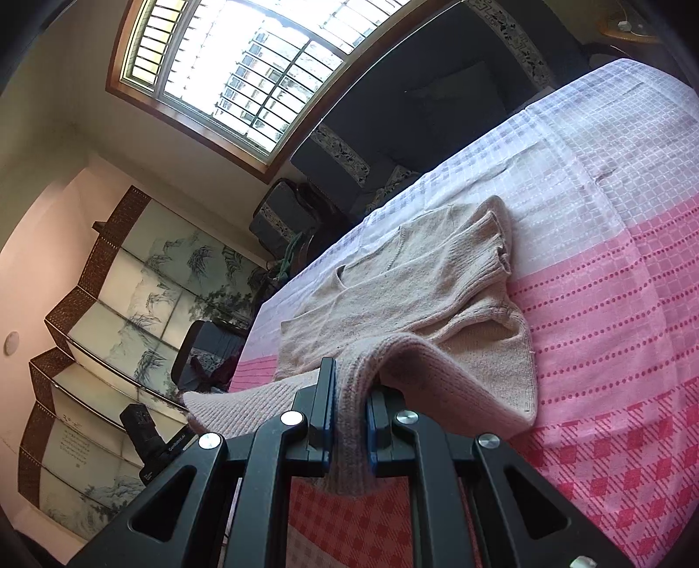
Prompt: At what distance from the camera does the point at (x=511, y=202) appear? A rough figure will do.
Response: ~26 cm

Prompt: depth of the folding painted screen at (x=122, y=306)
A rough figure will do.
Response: ~165 cm

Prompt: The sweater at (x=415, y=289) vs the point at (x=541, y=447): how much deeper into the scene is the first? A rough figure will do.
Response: ~17 cm

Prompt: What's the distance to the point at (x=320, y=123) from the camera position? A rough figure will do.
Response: ~116 cm

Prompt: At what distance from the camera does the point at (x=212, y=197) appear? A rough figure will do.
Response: ~194 cm

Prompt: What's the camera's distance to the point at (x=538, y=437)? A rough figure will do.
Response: ~14 cm

